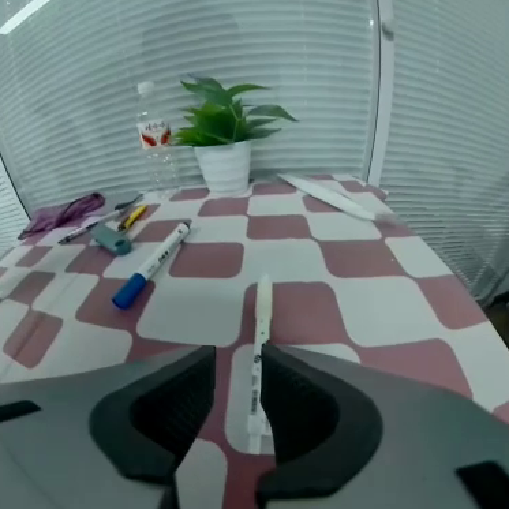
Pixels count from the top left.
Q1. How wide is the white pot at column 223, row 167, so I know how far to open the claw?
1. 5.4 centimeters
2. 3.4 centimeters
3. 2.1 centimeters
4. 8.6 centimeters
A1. 4.

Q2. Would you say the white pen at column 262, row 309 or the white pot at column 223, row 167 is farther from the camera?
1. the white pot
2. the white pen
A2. 1.

